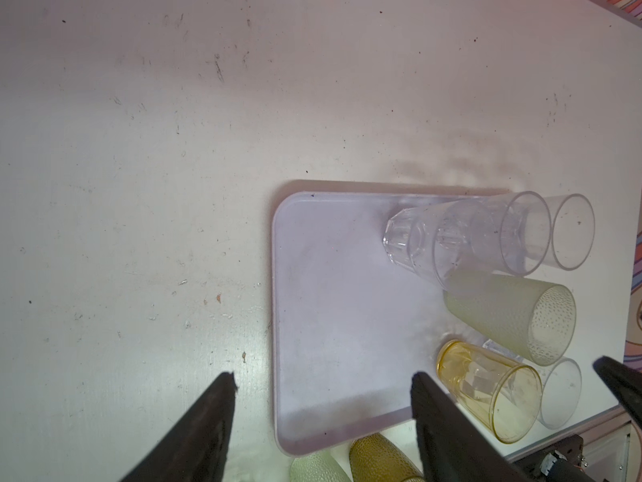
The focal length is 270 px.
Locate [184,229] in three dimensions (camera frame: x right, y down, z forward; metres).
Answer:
(-0.123, -0.010, 0.245)

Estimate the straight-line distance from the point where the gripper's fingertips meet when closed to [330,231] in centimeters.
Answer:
20.8

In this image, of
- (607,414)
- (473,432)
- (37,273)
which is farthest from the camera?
(607,414)

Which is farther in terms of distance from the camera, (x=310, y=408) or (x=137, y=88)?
(x=310, y=408)

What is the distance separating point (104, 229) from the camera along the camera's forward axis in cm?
22.4

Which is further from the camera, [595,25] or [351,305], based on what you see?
[595,25]

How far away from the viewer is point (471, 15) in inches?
13.42

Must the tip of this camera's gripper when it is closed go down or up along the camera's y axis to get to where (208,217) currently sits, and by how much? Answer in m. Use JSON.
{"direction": "up", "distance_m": 0.070}

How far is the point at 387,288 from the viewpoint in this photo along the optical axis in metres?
0.328

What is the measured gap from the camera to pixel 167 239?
24.1 centimetres

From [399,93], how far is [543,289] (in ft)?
0.804

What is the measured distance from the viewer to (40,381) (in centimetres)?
21.8

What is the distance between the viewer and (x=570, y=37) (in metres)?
0.414

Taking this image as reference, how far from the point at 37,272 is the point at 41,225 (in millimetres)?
35

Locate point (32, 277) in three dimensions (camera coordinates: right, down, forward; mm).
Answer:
(-224, 26, 210)

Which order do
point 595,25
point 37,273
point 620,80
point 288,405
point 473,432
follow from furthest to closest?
point 620,80
point 595,25
point 288,405
point 37,273
point 473,432

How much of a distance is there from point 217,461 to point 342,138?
273 millimetres

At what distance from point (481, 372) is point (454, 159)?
0.803 ft

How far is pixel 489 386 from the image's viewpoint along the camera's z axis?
0.291 m

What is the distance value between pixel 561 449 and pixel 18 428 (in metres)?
0.766

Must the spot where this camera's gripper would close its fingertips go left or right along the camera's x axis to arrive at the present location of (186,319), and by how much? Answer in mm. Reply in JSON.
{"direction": "left", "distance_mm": 125}

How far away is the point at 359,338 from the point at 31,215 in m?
0.316

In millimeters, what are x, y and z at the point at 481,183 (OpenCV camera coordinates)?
(223, -75, 373)

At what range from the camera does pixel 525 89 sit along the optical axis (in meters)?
0.389

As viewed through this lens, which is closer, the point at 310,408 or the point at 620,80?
the point at 310,408

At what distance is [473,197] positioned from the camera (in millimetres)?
364

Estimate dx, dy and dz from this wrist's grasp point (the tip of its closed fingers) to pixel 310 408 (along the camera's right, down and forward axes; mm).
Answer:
(-11, 126, 211)
